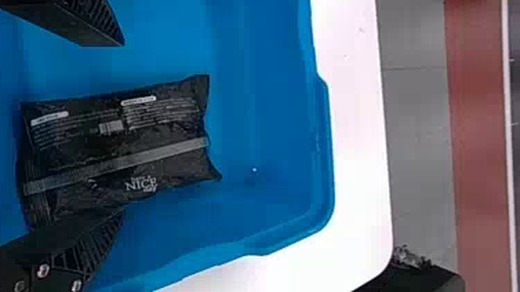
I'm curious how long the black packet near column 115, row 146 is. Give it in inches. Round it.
5 inches
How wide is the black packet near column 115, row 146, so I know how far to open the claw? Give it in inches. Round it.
3 inches
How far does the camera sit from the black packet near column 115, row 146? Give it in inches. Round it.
8 inches
